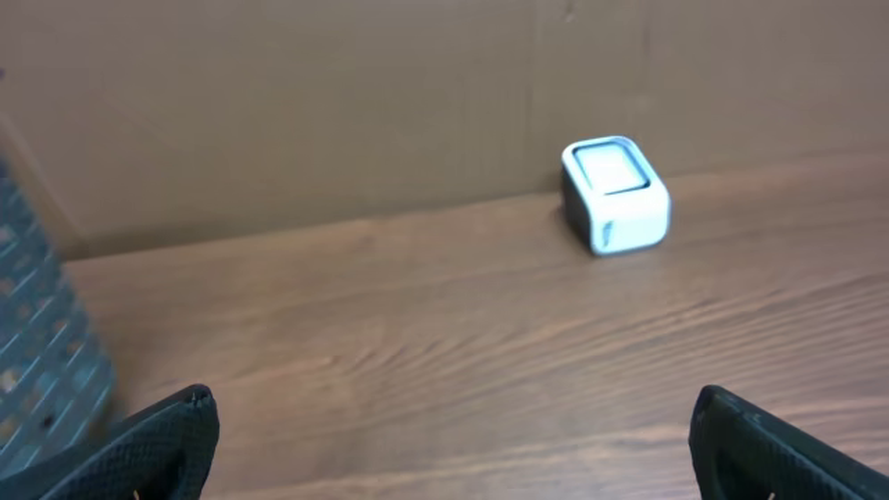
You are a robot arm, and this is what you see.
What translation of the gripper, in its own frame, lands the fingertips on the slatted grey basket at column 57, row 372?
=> 268 millimeters left, then 139 millimeters down, then 168 millimeters forward
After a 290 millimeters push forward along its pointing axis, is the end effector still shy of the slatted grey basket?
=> nope
